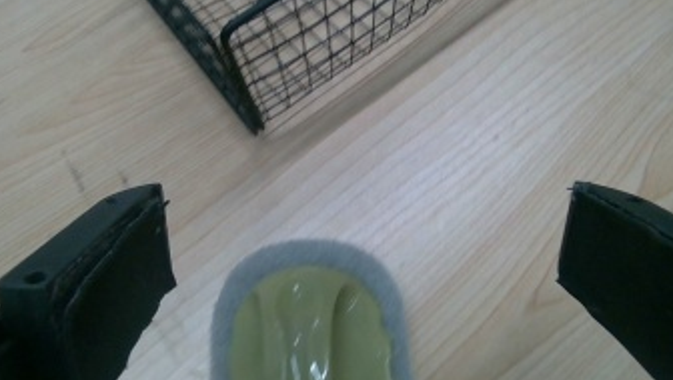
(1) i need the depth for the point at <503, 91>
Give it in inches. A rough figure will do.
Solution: 9in
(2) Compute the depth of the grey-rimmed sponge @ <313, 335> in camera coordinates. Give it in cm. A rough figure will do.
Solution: 15cm
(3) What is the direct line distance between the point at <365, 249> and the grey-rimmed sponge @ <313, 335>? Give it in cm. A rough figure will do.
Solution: 6cm
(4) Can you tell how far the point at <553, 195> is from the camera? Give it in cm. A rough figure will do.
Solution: 21cm
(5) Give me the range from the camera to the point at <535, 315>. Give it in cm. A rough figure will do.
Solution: 19cm
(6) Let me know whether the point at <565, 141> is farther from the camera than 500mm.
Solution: No
